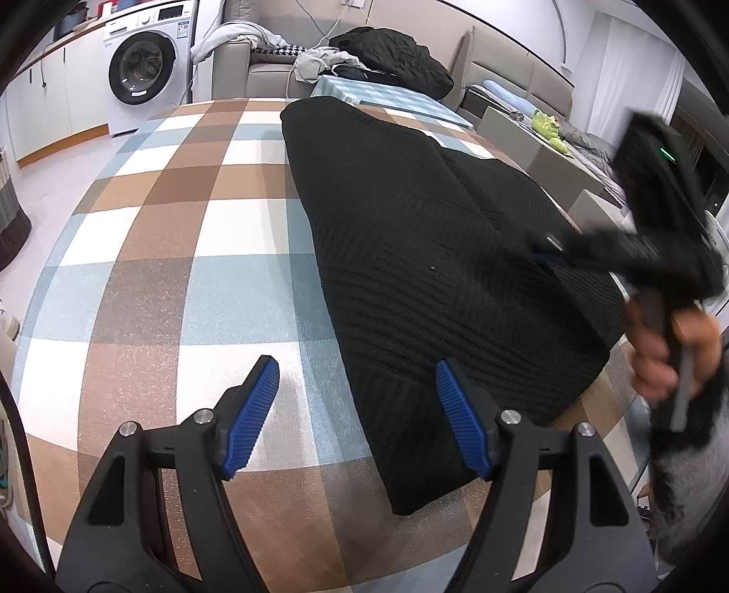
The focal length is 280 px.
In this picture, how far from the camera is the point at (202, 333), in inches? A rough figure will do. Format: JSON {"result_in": 6}
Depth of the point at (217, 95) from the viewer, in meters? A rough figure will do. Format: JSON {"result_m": 1.24}
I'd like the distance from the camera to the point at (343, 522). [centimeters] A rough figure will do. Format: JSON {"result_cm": 10}
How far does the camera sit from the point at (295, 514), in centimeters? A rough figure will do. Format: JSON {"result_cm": 10}
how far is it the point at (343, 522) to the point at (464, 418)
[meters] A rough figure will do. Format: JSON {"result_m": 0.08}
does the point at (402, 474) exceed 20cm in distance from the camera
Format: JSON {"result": false}
